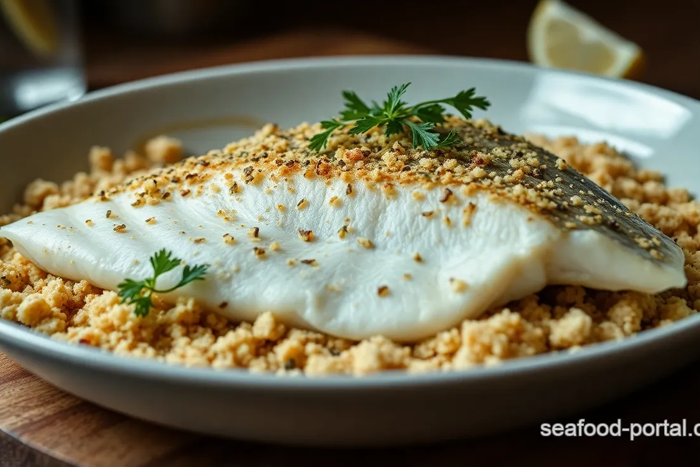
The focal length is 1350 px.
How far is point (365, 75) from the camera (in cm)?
47.8
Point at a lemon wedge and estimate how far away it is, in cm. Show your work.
Position in the image: (579, 42)
Edges: (530, 21), (642, 68)
Size in the image = sqrt((642 - 530)**2 + (68 - 21)**2) = 121 px
Real size ~ 5.0 cm
Distance from the camera = focal length * real size / size in the image = 1350 * 5.0 / 121 = 55.8 cm
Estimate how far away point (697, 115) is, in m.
0.421
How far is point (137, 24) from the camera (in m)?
0.695
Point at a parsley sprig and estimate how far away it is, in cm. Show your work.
Position in the image: (401, 117)
Edges: (322, 124), (490, 105)
Size in the image = sqrt((490 - 322)**2 + (124 - 105)**2) = 169 px
Real size ~ 4.7 cm
Distance from the camera = focal length * real size / size in the image = 1350 * 4.7 / 169 = 37.5 cm
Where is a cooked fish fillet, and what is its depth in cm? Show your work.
Position in the image: (360, 229)
Edges: (5, 229), (680, 249)
Size in the image = sqrt((680 - 5)**2 + (249 - 229)**2) = 675 px
Real size ~ 17.1 cm
Distance from the camera = focal length * real size / size in the image = 1350 * 17.1 / 675 = 34.2 cm
